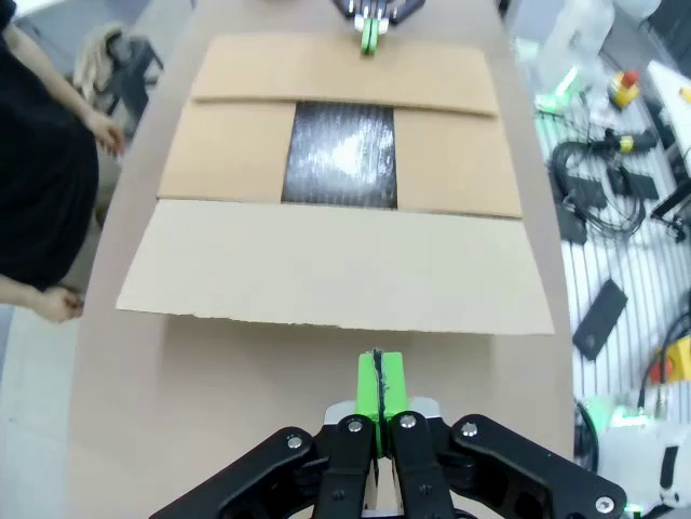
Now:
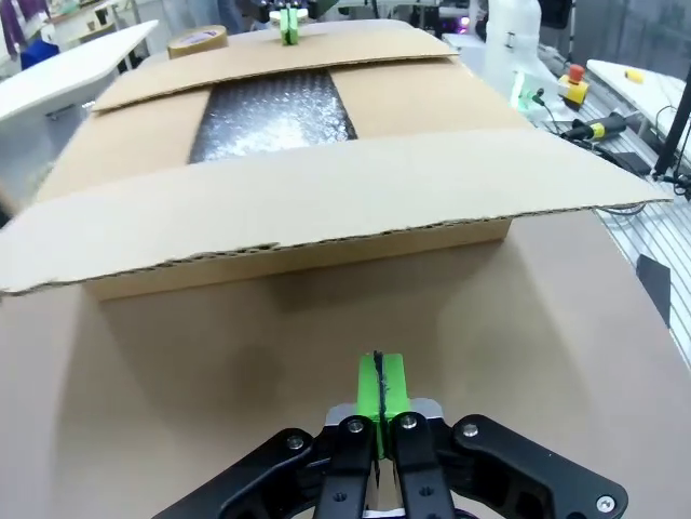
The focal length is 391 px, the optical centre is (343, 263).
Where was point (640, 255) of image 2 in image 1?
[609, 279]
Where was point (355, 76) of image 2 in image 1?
[412, 121]
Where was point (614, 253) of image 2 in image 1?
[562, 295]
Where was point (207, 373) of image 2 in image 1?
hidden
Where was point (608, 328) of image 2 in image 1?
[527, 350]
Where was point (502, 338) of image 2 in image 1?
[453, 336]
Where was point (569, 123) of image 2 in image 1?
[603, 129]
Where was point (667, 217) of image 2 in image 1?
[652, 249]
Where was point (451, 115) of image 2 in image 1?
[468, 192]
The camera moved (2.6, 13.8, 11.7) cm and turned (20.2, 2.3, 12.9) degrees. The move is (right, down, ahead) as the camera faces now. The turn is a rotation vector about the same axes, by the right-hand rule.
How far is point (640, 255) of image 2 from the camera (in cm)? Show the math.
Match in image 1: (609, 279)
Lens distortion: too large to triangulate
Estimated depth ≈ 46.5 cm
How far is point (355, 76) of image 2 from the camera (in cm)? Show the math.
Match in image 1: (412, 121)
Lens distortion: too large to triangulate
Estimated depth ≈ 29.4 cm
